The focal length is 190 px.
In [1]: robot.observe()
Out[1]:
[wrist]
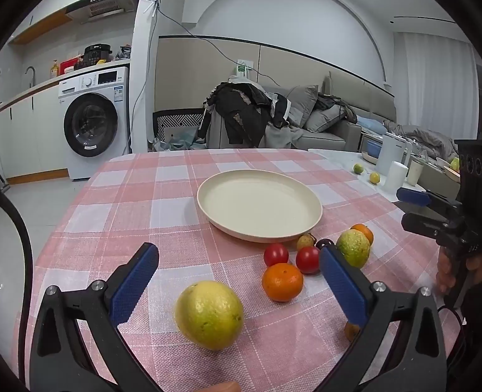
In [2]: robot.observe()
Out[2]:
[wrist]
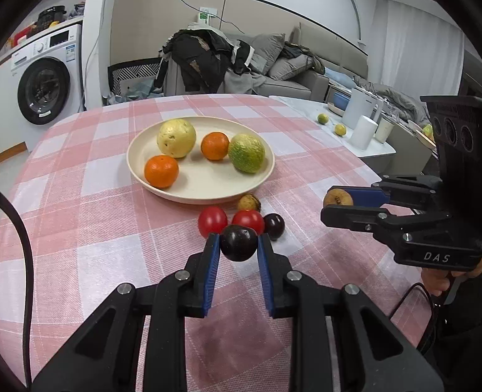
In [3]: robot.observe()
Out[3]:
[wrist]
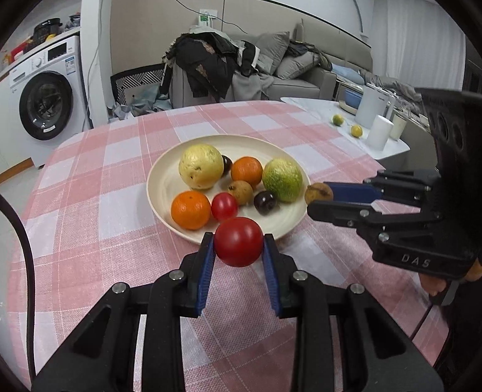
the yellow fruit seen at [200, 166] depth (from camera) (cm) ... 19.9
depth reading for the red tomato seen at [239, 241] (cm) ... 10.9
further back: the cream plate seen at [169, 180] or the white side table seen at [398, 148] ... white side table
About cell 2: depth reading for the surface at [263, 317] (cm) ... 13.3
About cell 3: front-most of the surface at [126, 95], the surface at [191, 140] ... surface at [191, 140]
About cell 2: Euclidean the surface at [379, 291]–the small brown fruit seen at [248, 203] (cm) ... 18.5
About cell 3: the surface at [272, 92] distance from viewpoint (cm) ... 124.2
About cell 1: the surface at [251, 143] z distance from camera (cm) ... 121.2
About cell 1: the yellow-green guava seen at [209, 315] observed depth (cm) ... 10.5
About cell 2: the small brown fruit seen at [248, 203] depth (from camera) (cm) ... 18.9
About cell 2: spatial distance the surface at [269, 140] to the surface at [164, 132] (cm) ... 19.6
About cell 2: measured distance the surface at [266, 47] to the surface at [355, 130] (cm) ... 117.6
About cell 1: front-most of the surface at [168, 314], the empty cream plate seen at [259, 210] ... surface at [168, 314]
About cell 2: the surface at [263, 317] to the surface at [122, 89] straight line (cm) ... 195.6
